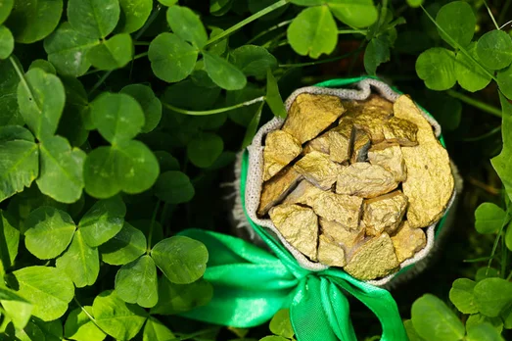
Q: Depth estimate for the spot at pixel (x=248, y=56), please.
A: 38.9 centimetres
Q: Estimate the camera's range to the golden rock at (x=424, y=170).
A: 37.6 centimetres
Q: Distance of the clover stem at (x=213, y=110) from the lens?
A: 39.3 centimetres
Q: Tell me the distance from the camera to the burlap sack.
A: 37.6 centimetres
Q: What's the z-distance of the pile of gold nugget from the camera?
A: 36.9 centimetres
